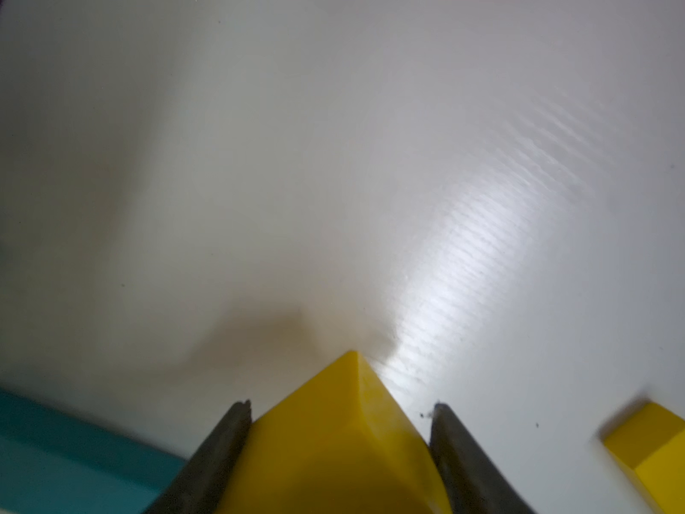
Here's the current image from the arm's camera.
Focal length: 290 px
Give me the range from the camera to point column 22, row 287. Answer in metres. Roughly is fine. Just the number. 0.10
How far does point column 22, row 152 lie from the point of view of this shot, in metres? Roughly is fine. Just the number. 0.09
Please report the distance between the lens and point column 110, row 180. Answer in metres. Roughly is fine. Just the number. 0.10
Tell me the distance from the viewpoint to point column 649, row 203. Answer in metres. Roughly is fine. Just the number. 0.11
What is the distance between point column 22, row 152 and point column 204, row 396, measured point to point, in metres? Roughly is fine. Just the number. 0.10
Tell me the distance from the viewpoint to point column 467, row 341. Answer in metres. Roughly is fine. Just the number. 0.12
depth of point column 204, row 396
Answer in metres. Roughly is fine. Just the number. 0.12
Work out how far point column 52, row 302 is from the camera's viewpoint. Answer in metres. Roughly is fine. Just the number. 0.10
